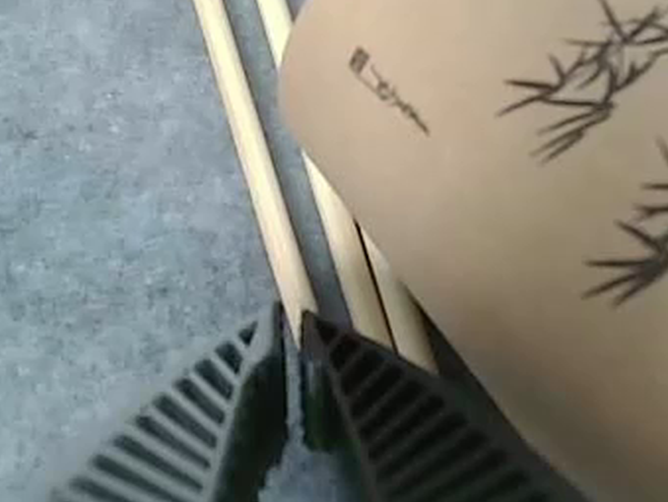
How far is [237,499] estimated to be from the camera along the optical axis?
0.10 meters

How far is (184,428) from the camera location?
0.348 ft

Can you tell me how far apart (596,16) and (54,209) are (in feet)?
0.36

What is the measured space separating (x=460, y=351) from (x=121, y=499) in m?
0.04

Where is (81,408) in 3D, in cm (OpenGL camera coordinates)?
(-4.5, -2.8, -16.1)

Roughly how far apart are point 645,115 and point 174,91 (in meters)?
0.10

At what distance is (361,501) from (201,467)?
1.8cm

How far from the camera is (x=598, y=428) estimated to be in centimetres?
9.6

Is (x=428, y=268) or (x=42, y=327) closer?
(x=428, y=268)

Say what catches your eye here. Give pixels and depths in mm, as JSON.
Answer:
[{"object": "cup", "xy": [657, 227], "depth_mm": 92}, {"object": "chopstick", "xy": [233, 91], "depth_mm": 169}]

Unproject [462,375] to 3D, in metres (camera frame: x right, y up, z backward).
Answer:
(0.023, -0.022, -0.158)

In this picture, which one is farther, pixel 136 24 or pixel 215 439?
pixel 136 24

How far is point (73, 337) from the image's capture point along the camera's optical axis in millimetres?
165

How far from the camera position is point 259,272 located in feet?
0.54

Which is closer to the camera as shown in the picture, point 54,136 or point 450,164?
point 450,164

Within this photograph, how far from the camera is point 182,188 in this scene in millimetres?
169

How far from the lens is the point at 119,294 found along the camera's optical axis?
0.17 meters

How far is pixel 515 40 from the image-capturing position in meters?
0.11
